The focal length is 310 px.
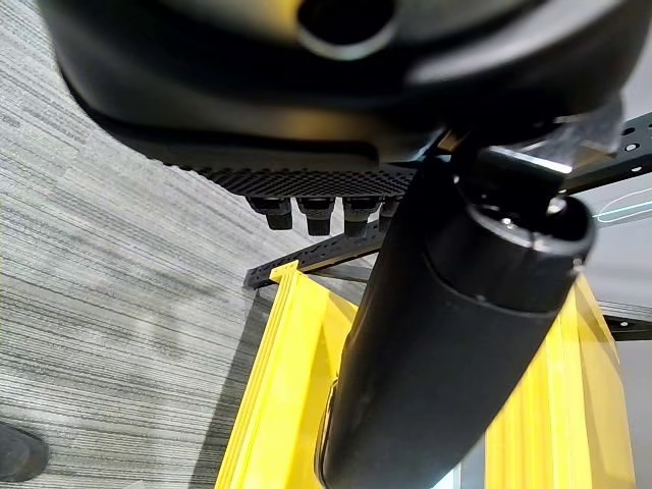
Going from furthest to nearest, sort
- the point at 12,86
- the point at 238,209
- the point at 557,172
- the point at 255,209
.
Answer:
the point at 238,209, the point at 12,86, the point at 255,209, the point at 557,172

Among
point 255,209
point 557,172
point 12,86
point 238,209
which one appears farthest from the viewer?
point 238,209

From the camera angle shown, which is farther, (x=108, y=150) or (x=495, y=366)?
(x=108, y=150)

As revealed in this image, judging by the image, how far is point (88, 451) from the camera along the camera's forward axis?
471mm

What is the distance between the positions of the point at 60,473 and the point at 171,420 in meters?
0.160

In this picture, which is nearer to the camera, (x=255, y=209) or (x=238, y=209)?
(x=255, y=209)

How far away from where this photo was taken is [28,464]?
0.415 m

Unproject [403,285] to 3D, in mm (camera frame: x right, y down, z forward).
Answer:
(13, 7, 64)

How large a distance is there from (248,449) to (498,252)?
0.521m

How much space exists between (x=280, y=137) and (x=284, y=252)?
0.745 m

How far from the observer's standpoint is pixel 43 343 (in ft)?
1.512

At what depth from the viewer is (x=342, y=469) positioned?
94 millimetres

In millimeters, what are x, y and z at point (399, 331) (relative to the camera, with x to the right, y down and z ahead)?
(13, 17, 67)

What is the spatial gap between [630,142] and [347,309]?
0.491m

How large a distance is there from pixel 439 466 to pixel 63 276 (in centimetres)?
62.8

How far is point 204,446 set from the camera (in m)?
0.578

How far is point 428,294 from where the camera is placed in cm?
6.1

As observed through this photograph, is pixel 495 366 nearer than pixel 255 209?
Yes

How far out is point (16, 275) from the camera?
45.5cm

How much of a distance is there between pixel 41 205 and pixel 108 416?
35.9 centimetres

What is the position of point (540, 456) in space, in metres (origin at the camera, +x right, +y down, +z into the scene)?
(0.154, 0.157, 0.233)

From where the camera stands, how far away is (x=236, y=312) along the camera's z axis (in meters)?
0.674

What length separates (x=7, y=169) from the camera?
0.468 m
